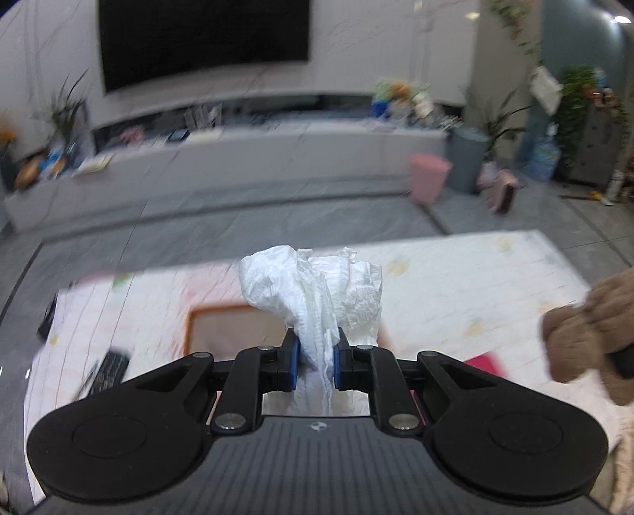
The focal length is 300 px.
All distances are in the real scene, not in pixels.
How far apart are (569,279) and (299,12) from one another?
1636 millimetres

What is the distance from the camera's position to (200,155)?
1.416 meters

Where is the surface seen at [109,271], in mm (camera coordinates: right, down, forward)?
(-918, 32, 1074)

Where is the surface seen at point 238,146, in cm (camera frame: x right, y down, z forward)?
(-41.5, -62.5, 144.0)

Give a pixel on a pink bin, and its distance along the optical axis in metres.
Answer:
[428,178], 1.406 metres

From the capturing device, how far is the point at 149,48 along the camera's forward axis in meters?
1.055

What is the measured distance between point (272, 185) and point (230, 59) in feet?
2.527

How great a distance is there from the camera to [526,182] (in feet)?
6.399

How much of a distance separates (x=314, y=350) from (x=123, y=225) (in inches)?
63.64

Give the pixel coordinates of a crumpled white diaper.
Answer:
(317, 288)

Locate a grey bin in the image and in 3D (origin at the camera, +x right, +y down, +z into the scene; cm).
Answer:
(468, 158), at (89.8, -63.2, 151.3)

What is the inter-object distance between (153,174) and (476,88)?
2223mm

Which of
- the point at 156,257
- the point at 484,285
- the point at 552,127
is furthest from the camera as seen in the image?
the point at 552,127

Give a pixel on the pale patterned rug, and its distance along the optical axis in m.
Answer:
[475, 285], 0.511 m

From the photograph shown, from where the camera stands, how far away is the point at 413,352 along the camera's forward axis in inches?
15.97

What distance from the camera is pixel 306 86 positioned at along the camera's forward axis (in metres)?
1.519

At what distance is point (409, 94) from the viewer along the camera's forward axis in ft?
5.159

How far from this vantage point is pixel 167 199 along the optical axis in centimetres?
151.3

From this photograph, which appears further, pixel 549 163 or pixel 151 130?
pixel 549 163

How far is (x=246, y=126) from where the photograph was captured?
5.048ft

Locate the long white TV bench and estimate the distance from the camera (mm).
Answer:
(258, 158), 1508 mm

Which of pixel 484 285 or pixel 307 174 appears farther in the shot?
pixel 307 174
